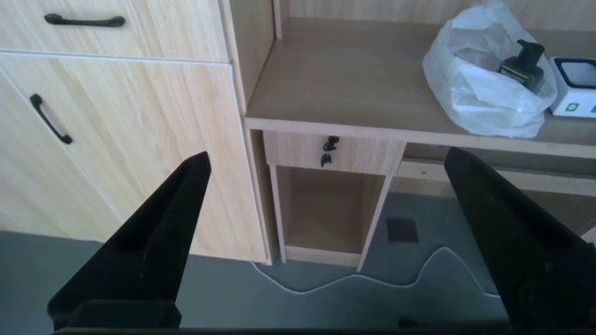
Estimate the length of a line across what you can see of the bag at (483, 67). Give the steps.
Real size: about 27.4 cm
Endpoints: (445, 23), (538, 131)
Size in pixels = sqrt((538 - 445)^2 + (131 - 23)^2) = 143 px
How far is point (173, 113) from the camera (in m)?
0.589
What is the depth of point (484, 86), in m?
0.495
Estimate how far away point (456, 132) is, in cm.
55.8
